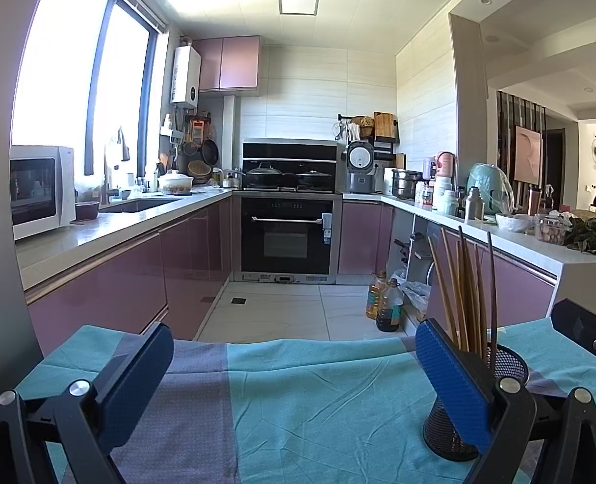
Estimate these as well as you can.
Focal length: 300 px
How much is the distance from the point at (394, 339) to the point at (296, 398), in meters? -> About 0.188 m.
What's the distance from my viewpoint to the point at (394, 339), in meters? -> 0.418 m.
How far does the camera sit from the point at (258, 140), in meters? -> Estimated at 2.636 m.
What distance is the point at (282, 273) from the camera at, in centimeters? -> Roughly 249.0 cm.
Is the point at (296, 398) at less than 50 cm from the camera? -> Yes.
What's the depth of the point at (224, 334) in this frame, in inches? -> Maybe 66.5 in.
